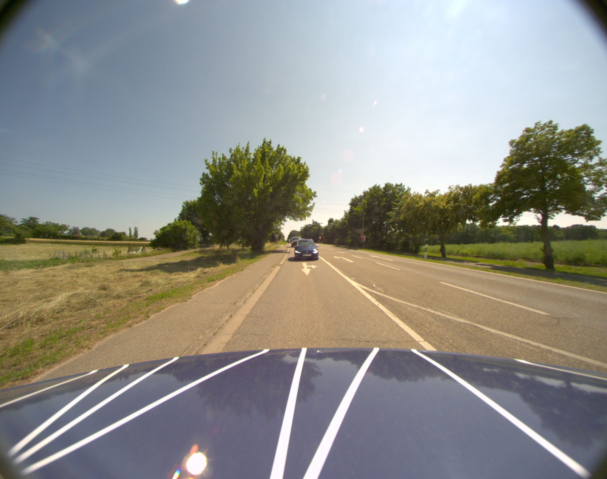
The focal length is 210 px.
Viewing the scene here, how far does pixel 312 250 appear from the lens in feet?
53.2

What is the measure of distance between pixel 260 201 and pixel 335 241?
43.3m

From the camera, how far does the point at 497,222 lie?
13.0 m

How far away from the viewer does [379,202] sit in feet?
107

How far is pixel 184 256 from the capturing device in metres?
33.1

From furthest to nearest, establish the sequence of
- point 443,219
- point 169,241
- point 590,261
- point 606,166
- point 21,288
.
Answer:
point 169,241 > point 443,219 > point 590,261 > point 21,288 > point 606,166

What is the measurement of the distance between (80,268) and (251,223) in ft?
61.6

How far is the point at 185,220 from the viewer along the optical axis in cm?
4278

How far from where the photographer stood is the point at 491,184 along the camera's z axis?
546 inches

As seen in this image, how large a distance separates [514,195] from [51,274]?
114 ft

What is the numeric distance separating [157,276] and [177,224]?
106ft

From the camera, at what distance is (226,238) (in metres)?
27.6

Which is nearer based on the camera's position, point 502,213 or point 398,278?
point 398,278

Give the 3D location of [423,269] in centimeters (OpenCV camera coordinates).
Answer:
(599, 138, 1078)

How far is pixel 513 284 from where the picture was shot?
699cm

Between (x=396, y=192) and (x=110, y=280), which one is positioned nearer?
(x=110, y=280)

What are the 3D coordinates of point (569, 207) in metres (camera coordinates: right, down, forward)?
(14.85, -1.92, 11.95)

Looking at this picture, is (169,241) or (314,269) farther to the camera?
(169,241)

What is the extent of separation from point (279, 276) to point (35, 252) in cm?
8114

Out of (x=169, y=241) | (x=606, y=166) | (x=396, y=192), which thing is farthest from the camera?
(x=169, y=241)

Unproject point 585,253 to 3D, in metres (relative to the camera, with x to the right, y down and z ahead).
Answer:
(25.19, 1.06, 19.15)

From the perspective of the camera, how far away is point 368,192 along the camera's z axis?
40797 millimetres

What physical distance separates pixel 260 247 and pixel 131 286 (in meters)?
17.2
